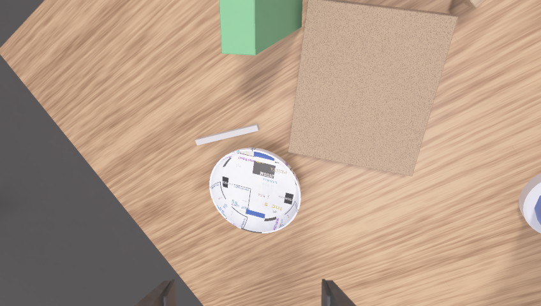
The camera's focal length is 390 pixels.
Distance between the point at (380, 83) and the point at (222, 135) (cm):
23.4
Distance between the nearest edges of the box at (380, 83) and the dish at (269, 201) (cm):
2.2
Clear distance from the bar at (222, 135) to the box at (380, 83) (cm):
5.0
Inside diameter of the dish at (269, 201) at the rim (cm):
13.2
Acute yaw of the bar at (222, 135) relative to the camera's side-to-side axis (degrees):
19
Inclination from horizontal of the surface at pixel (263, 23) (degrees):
90
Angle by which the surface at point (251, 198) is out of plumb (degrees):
90
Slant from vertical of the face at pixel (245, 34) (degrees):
90
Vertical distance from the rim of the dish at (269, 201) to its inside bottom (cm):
2.3
